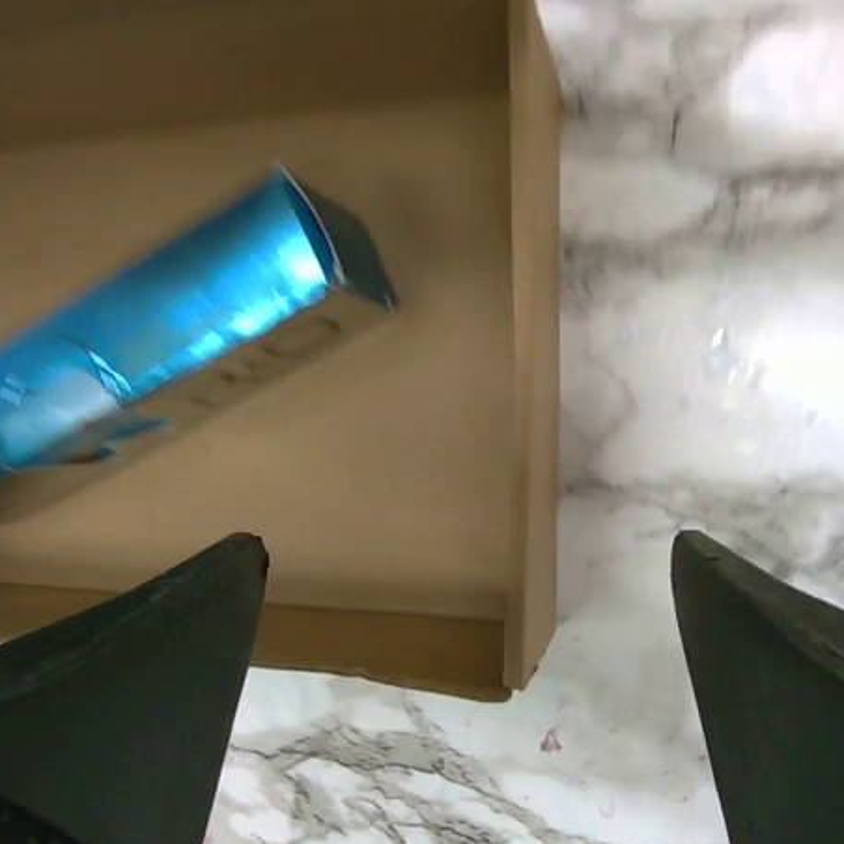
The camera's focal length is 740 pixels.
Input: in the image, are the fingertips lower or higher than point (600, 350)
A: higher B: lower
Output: B
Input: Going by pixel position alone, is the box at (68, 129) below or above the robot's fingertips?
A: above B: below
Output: A
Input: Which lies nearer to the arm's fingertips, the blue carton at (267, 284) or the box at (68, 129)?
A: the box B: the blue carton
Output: B
